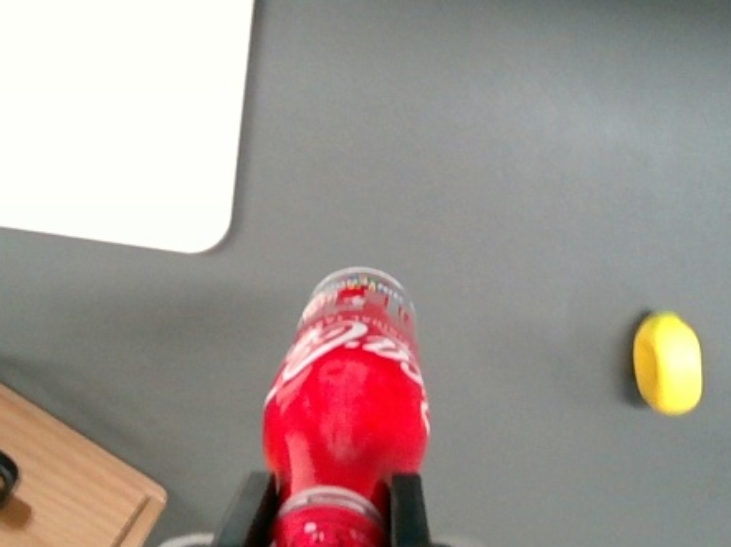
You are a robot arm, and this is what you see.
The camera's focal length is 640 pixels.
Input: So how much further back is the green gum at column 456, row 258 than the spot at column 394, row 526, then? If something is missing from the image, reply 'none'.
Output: none
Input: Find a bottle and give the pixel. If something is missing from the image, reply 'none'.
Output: column 348, row 404
